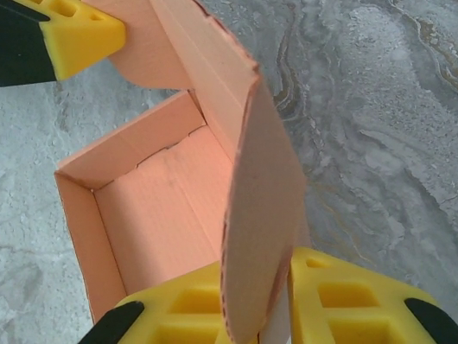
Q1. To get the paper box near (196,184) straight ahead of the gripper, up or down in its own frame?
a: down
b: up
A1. a

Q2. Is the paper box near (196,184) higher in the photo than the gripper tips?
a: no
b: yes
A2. b

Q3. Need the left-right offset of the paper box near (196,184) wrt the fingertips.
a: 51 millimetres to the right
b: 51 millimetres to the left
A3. b

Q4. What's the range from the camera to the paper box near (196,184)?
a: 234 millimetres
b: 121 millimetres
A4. a

